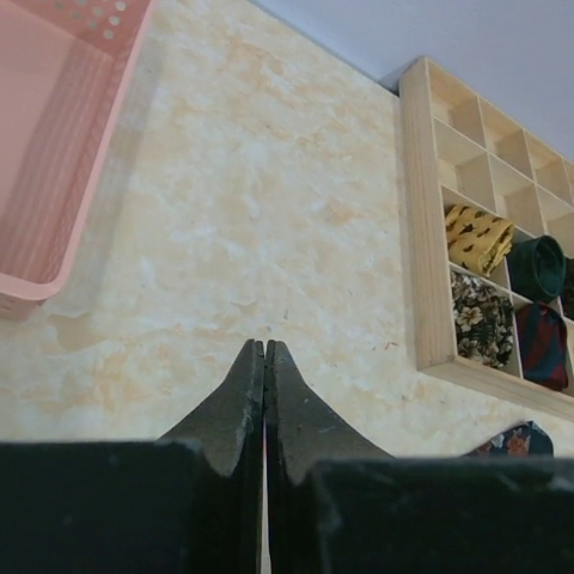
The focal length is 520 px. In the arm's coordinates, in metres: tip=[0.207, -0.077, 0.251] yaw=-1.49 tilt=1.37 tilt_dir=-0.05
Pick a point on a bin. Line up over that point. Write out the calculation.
Bin: at (97, 154)
Where the gripper would land: (67, 458)
Gap right in the picture ≈ -0.030 m (as if seen from straight overhead; perspective puts the point's pixel right of the landing spot)
Gap up in the picture ≈ 0.173 m
Picture right, in the arm's axes = (cos(yaw), sin(yaw)) = (cos(-1.49), sin(-1.49)) = (0.081, -0.997)
Picture up, in the arm's axes = (-sin(yaw), cos(yaw)) = (0.997, 0.081)
Move = gap right × picture right + gap up × picture up = -0.030 × (0.081, -0.997) + 0.173 × (0.997, 0.081) = (0.170, 0.044) m
New position = tip + move = (0.207, -0.077) + (0.170, 0.044) = (0.377, -0.033) m
Distance to move = √(0.170² + 0.044²) = 0.176 m
Already lined up (within 0.02 m)? 0.176 ≥ 0.02, so no
